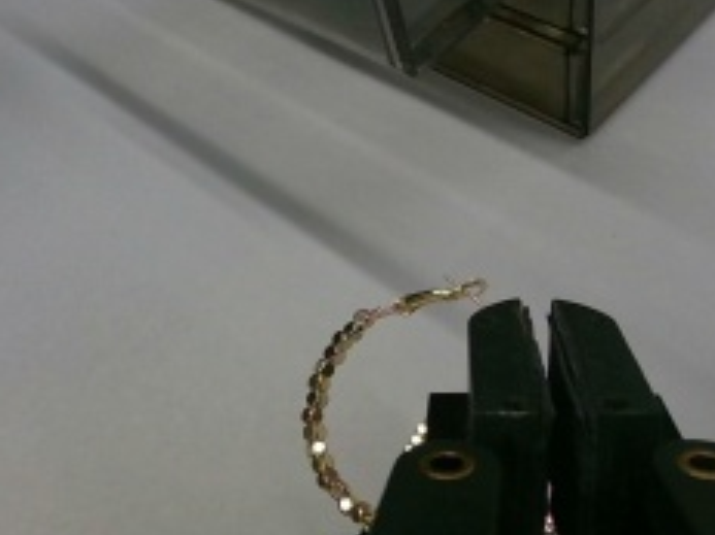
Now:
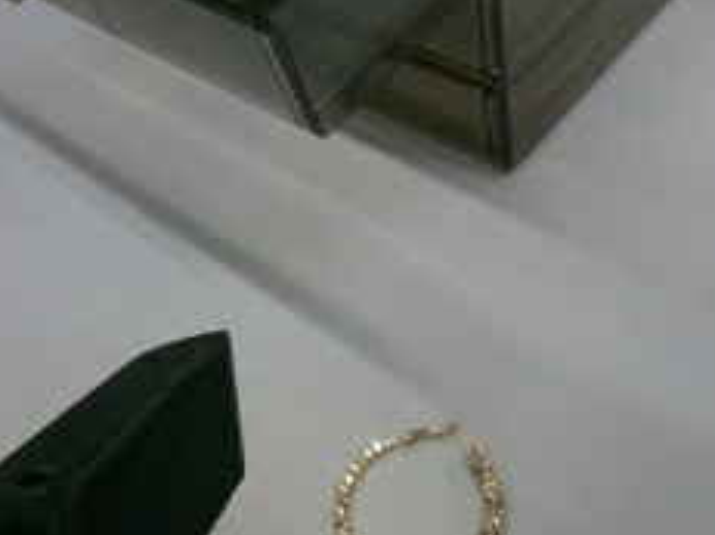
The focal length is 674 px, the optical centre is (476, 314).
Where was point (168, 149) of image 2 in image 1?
[235, 106]
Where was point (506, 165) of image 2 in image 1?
[581, 131]
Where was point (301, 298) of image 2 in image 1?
[367, 257]
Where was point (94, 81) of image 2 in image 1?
[162, 39]
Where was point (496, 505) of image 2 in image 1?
hidden
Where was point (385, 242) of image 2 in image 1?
[454, 205]
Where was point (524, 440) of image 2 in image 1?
hidden
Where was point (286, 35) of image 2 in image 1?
out of view
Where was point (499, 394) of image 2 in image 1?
hidden
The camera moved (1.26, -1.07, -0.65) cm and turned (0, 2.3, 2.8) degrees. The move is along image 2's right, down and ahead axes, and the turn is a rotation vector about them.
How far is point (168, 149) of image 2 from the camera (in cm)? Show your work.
In image 1: (235, 106)
Lens distortion: small
With the camera's turn undone = (235, 106) rotated by (0, -2.3, -2.8) degrees = (194, 116)
Parallax in y = 116 - 149 = -33 px
Pixels from centre = 116 - 314 = -198 px
Depth = (focal length * move down - pixels from centre * move ahead) / parallax = (674 * (-1.07) - (-198) * (-0.65)) / (-33) = (-721.18 - 128.7) / (-33) = -849.88 / (-33) = 25.8 cm
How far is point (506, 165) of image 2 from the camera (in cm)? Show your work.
In image 1: (581, 131)
Lens distortion: small
With the camera's turn undone = (581, 131) rotated by (0, -2.3, -2.8) degrees = (544, 128)
Parallax in x = 544 - 506 = 38 px
Pixels from centre = 544 - 476 = 68 px
Depth = (focal length * move right - pixels from centre * move ahead) / parallax = (674 * 1.26 - 68 * (-0.65)) / 38 = (849.24 - (-44.2)) / 38 = 893.44 / 38 = 23.5 cm
